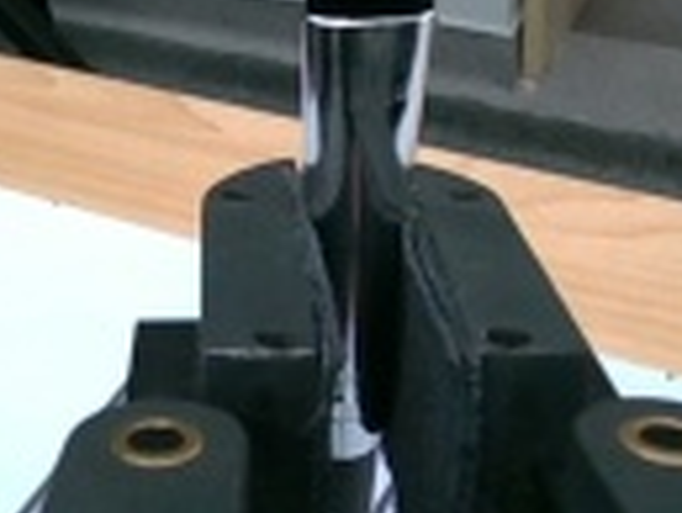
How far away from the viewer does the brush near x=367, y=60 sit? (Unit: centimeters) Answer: 9.4 centimeters.
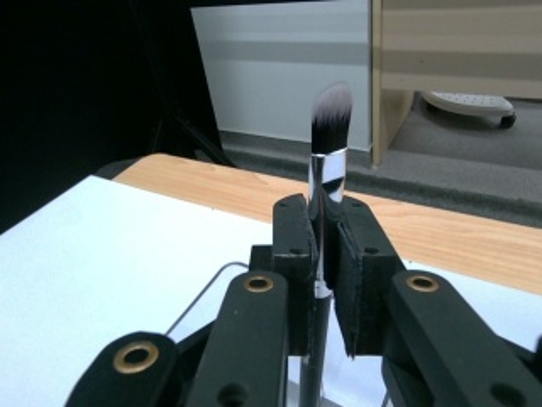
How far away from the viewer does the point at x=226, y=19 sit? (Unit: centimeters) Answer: 137.3 centimeters.
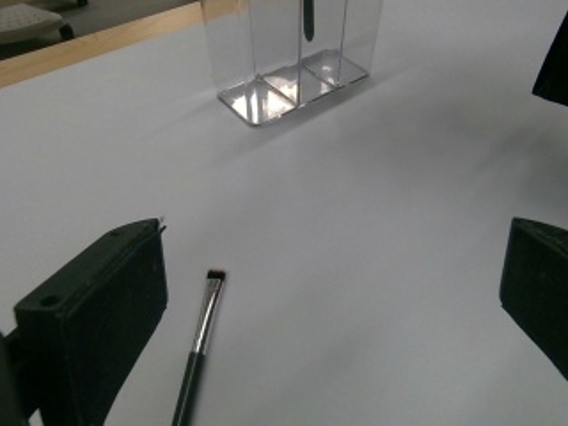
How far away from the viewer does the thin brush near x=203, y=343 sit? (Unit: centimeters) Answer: 18.4 centimeters.
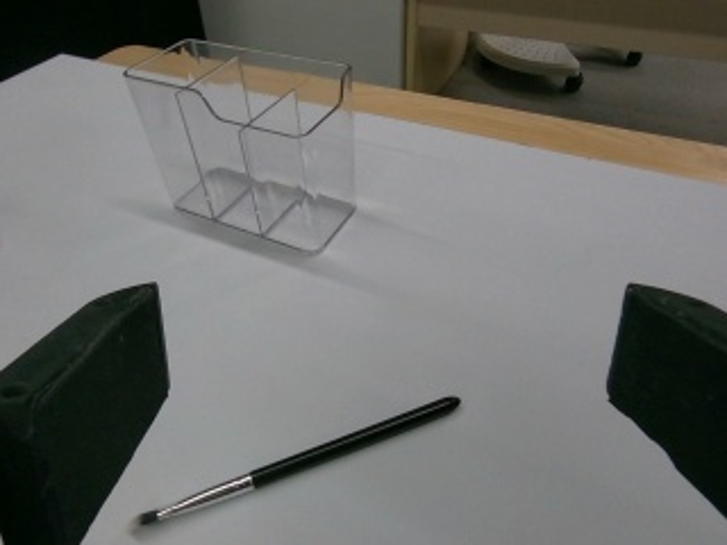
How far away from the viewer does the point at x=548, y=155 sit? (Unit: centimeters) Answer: 39.2 centimeters.
